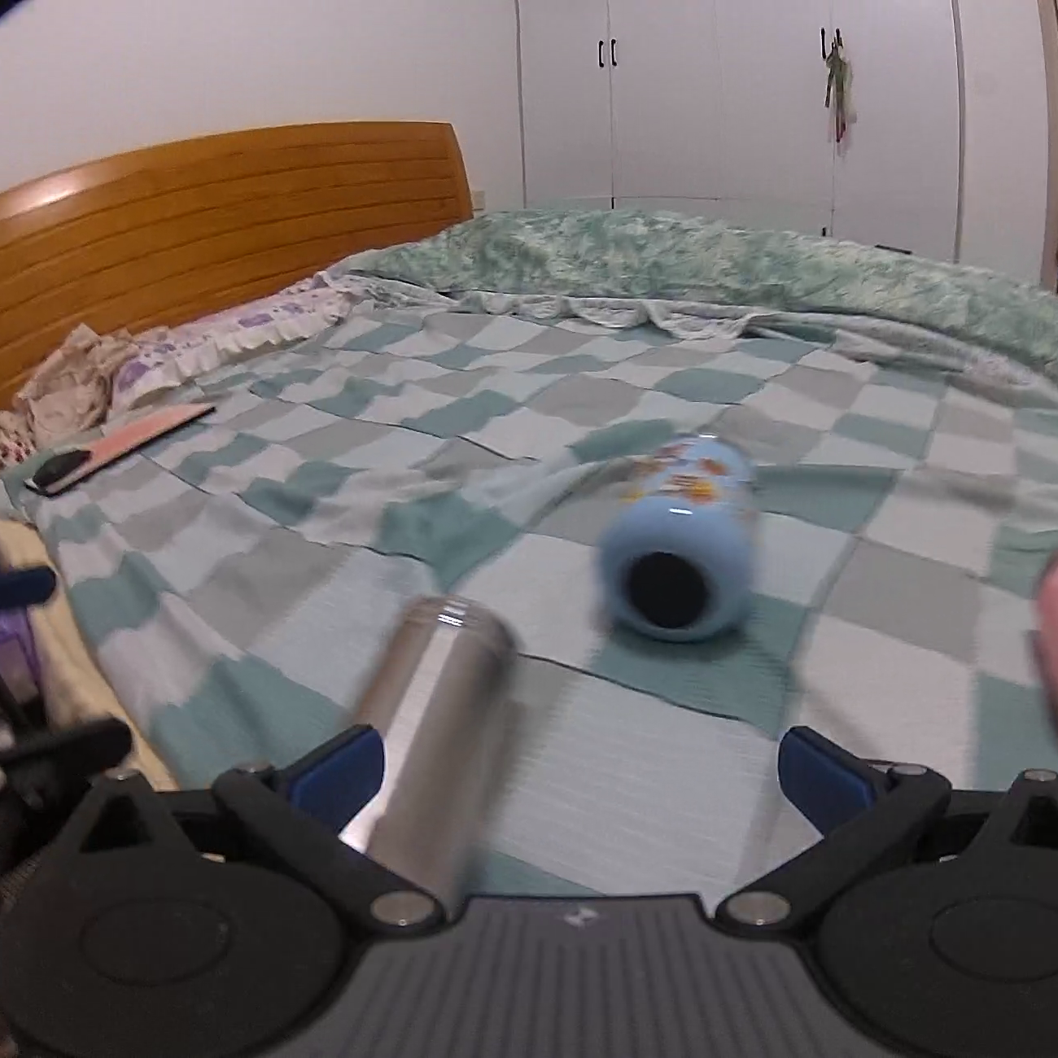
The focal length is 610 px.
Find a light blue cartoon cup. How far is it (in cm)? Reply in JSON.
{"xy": [676, 542], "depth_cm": 28.0}
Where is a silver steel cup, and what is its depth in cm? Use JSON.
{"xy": [440, 709], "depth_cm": 21.6}
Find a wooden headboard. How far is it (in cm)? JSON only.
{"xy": [200, 237], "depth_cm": 111.2}
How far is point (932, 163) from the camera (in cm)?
133.6
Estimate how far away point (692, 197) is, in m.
1.854
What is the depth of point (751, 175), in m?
1.693
